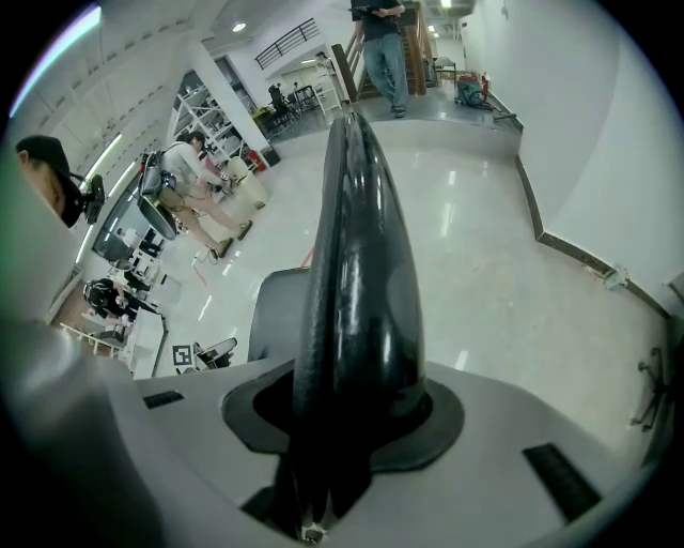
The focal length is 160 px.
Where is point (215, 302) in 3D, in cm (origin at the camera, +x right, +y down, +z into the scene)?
(-118.6, 28.5, 127.7)

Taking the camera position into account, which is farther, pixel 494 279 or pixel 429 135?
pixel 429 135

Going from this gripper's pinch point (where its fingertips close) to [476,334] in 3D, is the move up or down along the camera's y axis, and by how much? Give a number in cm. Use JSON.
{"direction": "down", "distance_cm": 23.5}

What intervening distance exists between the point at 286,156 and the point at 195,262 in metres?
2.15

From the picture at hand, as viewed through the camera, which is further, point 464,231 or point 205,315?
point 205,315

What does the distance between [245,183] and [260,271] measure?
97.5cm

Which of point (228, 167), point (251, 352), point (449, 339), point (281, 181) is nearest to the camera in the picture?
point (251, 352)

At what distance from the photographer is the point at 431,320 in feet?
2.30

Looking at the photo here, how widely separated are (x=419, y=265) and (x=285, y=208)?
4.404 ft

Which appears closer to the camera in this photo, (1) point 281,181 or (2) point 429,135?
(2) point 429,135

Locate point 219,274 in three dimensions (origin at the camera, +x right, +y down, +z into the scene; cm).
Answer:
(-126.0, 2.8, 143.6)

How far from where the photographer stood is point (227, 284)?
1319 millimetres

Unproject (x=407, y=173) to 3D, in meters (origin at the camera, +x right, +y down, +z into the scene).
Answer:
(0.551, -0.829, 1.203)

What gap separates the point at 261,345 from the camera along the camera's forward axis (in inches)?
18.13

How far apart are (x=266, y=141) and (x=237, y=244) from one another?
1.97 meters

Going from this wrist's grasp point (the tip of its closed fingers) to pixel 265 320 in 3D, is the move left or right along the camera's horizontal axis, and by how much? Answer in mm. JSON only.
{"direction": "left", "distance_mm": 249}

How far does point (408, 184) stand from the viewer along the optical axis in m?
1.14

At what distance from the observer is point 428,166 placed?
1.18m

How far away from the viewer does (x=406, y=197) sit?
1087 mm

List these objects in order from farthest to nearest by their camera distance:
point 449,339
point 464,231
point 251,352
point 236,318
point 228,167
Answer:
point 228,167, point 236,318, point 464,231, point 449,339, point 251,352

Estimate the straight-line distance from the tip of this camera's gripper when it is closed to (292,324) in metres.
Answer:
0.40

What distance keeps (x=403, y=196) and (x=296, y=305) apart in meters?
1.08

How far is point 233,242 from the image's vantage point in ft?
5.25

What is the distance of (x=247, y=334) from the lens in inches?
39.66

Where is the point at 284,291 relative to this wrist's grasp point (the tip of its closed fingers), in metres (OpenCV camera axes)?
(-0.187, 0.014, 0.421)

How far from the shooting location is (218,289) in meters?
1.34

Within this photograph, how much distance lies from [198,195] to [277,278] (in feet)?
4.56
